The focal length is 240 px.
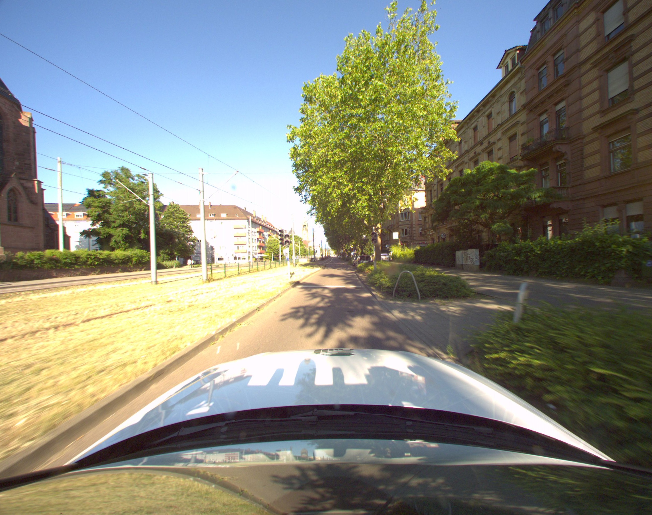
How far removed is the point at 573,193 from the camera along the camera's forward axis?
51.9 feet

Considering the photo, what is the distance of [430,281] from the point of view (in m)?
8.95

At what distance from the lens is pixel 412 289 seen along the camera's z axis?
8.62 metres

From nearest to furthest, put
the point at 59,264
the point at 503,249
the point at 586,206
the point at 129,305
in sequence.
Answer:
the point at 129,305
the point at 503,249
the point at 586,206
the point at 59,264

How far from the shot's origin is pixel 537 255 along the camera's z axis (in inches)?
451

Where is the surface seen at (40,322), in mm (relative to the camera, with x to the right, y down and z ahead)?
(-7432, 1669, 6251)

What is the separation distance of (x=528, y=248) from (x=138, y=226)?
59.6 meters

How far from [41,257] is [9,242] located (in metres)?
6.40

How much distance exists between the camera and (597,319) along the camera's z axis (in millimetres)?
2569

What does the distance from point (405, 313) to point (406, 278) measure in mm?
3508

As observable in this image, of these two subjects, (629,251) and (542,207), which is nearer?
(629,251)

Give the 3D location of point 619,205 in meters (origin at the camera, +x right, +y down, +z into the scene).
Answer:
(15.94, -2.74, 13.45)

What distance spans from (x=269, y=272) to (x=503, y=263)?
699 inches

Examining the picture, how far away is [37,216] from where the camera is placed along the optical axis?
29.7m

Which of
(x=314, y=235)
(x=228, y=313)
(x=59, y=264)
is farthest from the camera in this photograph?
(x=314, y=235)

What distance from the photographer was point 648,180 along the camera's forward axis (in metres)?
12.0

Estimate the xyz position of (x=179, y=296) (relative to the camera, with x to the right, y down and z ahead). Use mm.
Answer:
(-5901, 1542, 9528)

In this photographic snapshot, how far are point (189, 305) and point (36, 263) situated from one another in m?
30.0

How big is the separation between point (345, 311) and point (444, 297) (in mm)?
3832

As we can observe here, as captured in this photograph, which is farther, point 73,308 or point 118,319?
point 73,308

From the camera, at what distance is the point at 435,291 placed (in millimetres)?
8602

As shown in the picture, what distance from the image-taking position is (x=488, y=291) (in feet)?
28.5

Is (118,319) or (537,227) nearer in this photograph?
(118,319)
